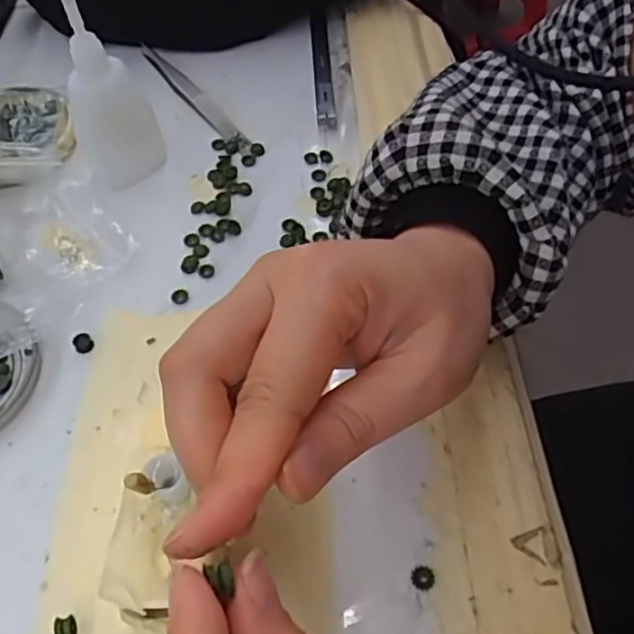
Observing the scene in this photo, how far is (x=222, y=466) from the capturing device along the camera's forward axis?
16.5 centimetres

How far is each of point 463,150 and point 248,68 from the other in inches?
9.23

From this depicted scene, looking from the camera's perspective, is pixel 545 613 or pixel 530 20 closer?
pixel 545 613

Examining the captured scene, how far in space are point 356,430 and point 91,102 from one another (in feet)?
0.803

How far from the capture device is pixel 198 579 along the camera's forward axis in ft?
0.493

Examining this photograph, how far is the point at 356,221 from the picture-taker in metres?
0.283

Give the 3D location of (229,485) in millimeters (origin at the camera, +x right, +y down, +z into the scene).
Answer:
(-21, 41, 162)

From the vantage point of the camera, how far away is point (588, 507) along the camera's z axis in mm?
432

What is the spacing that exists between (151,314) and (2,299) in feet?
0.244

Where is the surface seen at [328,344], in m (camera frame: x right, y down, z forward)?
(0.003, 0.007, 0.179)

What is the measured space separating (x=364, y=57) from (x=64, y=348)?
25.7 centimetres

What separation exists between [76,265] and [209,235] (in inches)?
2.72

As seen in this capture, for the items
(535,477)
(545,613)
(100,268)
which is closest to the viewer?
(545,613)

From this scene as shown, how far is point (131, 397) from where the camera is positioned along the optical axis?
0.981 ft

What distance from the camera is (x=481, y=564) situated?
9.80 inches

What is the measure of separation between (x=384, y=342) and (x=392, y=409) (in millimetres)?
21

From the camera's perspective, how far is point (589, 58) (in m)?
0.329

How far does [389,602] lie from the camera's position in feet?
0.799

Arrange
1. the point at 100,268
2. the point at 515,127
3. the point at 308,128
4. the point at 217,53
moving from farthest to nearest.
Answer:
1. the point at 217,53
2. the point at 308,128
3. the point at 100,268
4. the point at 515,127

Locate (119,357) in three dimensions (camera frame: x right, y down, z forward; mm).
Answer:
(-92, 19, 312)

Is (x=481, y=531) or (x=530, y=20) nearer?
(x=481, y=531)

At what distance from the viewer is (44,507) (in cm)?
27.1

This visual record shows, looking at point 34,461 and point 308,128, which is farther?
point 308,128
